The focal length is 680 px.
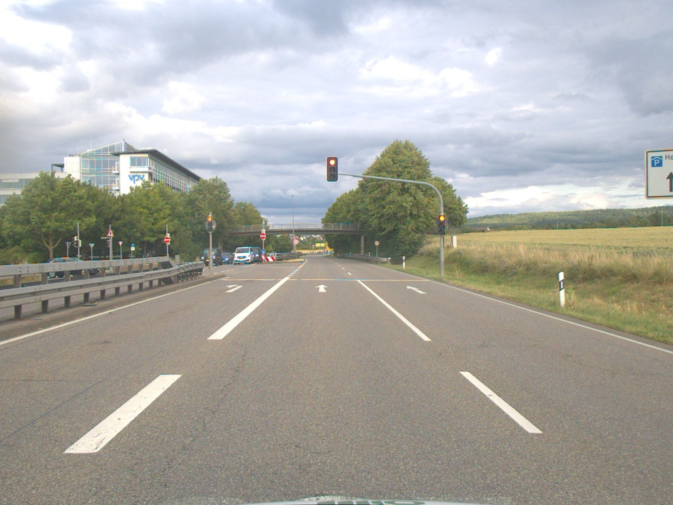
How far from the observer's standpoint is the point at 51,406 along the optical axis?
665 cm

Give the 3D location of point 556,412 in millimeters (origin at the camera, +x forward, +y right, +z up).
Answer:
(6516, 2105, -1458)

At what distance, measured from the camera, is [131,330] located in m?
12.7

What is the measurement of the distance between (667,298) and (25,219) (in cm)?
7131

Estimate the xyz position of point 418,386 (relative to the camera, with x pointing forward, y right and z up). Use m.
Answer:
(7.62, 0.92, -1.43)

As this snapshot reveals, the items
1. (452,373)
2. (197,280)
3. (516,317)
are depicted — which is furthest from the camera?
(197,280)

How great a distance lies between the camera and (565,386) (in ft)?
25.2

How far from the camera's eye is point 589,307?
18.2 meters

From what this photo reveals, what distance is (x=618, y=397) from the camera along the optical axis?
7.17 m

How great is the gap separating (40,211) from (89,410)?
7601 centimetres

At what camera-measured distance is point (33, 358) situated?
9412 mm

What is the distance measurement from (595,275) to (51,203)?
64005 millimetres

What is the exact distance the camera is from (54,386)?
7.54 m

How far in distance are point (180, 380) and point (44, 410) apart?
5.49ft

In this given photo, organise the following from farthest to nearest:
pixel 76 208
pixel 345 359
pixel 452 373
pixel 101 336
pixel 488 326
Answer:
pixel 76 208
pixel 488 326
pixel 101 336
pixel 345 359
pixel 452 373

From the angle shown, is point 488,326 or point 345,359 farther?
point 488,326

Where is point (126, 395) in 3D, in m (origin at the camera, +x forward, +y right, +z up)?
(7.08, -2.19, -1.42)

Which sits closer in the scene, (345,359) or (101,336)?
(345,359)

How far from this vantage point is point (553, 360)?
31.5ft

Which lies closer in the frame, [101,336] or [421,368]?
[421,368]

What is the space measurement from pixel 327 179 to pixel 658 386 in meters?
31.8

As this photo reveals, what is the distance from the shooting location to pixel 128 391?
285 inches

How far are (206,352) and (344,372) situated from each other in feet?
8.17
